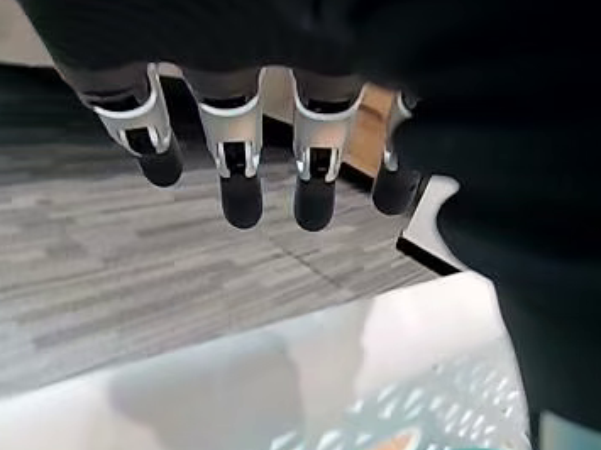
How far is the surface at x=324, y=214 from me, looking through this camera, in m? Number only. 0.181
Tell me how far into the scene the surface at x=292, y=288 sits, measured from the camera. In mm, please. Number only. 1121
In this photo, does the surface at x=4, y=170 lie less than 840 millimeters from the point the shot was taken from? no
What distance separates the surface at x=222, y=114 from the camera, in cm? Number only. 16.1
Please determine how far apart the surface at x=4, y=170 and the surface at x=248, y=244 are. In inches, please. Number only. 22.0
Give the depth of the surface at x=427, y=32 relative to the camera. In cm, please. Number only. 6.0
